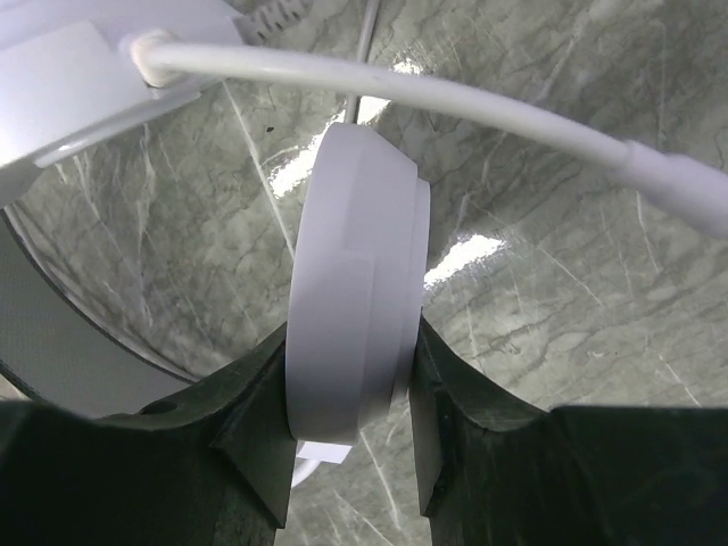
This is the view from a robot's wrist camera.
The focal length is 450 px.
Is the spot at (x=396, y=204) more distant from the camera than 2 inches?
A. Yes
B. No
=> A
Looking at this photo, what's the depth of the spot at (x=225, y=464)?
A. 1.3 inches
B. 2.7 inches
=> B
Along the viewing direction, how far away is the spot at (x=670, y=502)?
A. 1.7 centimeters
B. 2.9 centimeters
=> B
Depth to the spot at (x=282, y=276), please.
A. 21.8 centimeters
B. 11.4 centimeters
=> A
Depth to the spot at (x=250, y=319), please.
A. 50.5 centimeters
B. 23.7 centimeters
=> B
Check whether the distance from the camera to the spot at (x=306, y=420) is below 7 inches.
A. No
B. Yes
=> B
